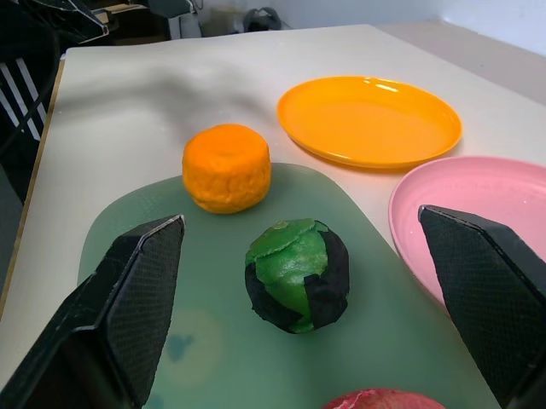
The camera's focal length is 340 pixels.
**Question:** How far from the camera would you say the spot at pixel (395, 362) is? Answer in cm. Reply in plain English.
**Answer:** The depth of the spot at pixel (395, 362) is 19cm.

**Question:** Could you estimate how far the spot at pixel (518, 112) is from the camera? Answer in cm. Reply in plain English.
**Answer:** The depth of the spot at pixel (518, 112) is 44cm.

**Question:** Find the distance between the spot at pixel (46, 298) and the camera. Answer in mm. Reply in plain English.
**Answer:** Measured from the camera, the spot at pixel (46, 298) is 218mm away.

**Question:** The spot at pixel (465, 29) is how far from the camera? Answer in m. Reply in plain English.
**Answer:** Seen from the camera, the spot at pixel (465, 29) lies at a depth of 0.73m.

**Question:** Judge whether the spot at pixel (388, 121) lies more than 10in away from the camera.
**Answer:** yes

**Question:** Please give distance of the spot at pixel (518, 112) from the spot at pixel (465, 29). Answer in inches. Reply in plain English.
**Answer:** As the crow flies, the spot at pixel (518, 112) to the spot at pixel (465, 29) is 16in.

